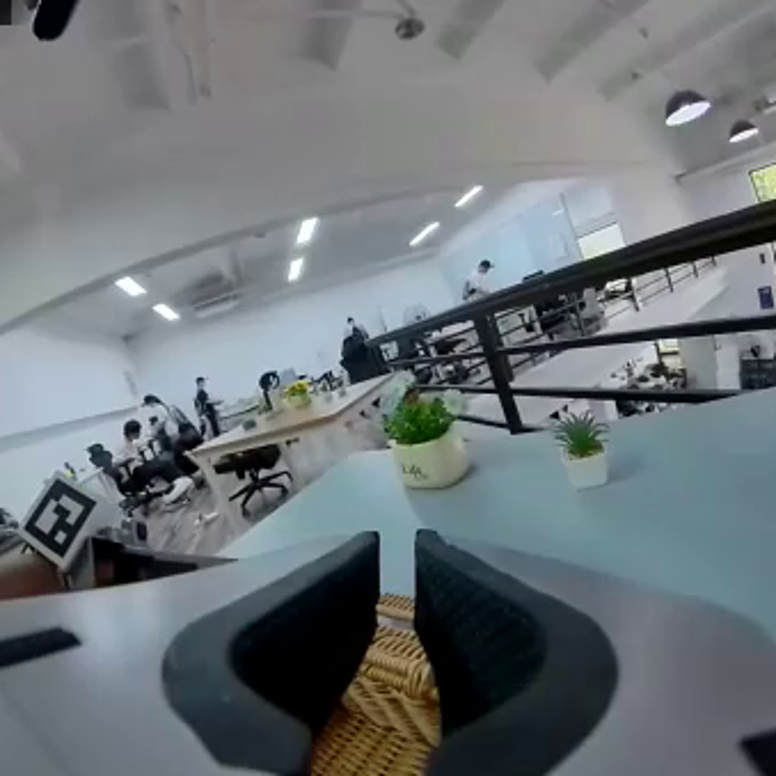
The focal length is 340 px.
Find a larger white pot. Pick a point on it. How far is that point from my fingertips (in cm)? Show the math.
Where the fingertips would meet: pixel (379, 525), depth ≈ 10.7 cm
Larger white pot: pixel (431, 465), depth ≈ 51.7 cm
Forward = object depth - fingertip depth = 51.7 - 10.7 = 41.0 cm
Right of the fingertips ≈ 5.4 cm
Down from the fingertips ≈ 10.4 cm
Total distance = √(forward² + right² + down²) = √(41.0² + 5.4² + 10.4²) = 42.6 cm
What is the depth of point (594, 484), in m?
0.368
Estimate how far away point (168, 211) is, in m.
2.126
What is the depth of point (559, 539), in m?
0.317
